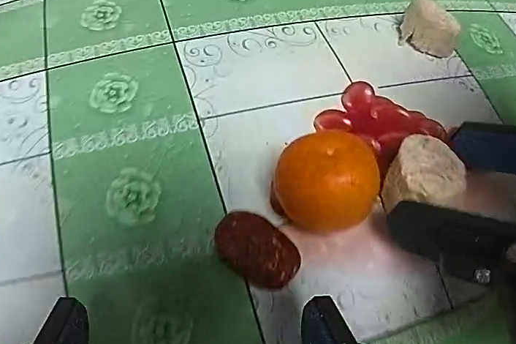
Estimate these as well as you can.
The straight-line distance between the beige round chunk at [425, 173] and the red date at [258, 247] is 63 millimetres.
The width across the red date works out to 19 millimetres.
